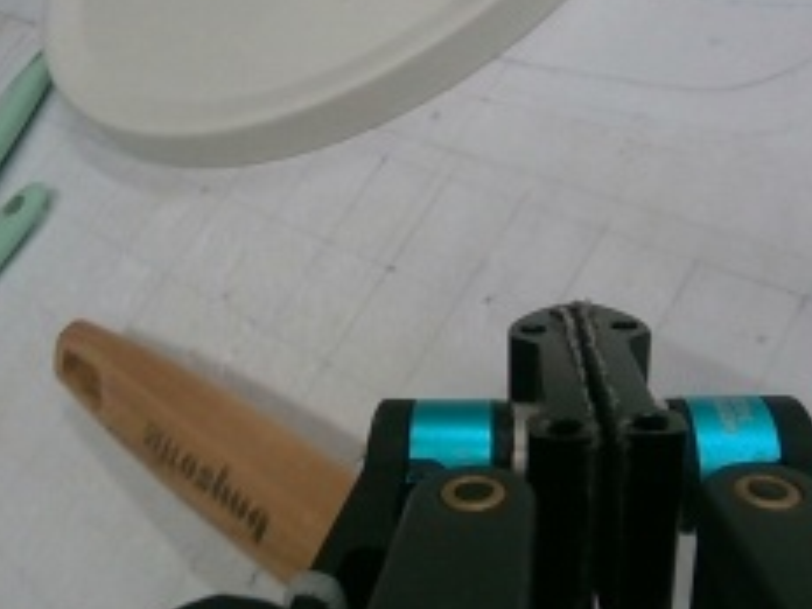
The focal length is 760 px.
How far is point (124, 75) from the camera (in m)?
0.211
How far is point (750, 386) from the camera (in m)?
0.122
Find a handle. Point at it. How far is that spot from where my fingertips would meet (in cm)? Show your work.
Where the fingertips would meet: pixel (554, 385), depth ≈ 11.2 cm
Handle: pixel (208, 449), depth ≈ 14.3 cm
Forward = object depth − fingertip depth = 14.3 − 11.2 = 3.1 cm
Right of the fingertips ≈ -6.3 cm
Down from the fingertips ≈ 1.4 cm
Total distance = √(forward² + right² + down²) = √(3.1² + (-6.3)² + 1.4²) = 7.2 cm
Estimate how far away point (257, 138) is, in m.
0.183
